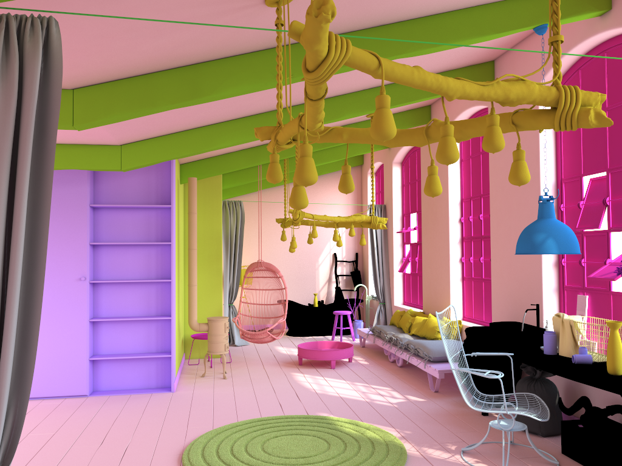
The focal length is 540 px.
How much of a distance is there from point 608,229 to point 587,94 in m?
3.09

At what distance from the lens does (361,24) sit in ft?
13.9

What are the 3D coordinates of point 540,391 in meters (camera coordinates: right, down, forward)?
(2.15, 1.43, 5.05)

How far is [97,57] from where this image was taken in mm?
3528

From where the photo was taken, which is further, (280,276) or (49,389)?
(280,276)

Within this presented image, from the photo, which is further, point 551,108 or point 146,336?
point 146,336

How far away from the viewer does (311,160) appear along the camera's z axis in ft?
7.30

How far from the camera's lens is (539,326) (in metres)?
5.35

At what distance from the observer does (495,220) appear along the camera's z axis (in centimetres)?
672

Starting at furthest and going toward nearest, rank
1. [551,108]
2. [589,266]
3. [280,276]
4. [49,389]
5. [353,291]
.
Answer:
[353,291] → [280,276] → [49,389] → [589,266] → [551,108]

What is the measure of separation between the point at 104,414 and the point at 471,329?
4.26 metres

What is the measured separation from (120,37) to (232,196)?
29.2 ft

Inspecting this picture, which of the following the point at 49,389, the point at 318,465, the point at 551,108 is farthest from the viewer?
the point at 49,389

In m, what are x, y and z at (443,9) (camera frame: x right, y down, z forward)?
(1.08, -1.87, 4.39)

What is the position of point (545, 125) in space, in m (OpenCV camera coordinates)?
(1.11, -0.54, 2.56)

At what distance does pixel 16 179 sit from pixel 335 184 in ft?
35.2

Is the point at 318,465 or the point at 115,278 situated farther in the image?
the point at 115,278

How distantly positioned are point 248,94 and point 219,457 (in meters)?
3.36

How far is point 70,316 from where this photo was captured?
6520 mm

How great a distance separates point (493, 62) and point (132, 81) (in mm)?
4650

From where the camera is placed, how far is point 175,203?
707cm

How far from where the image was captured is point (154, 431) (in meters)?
5.23

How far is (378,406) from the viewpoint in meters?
6.05
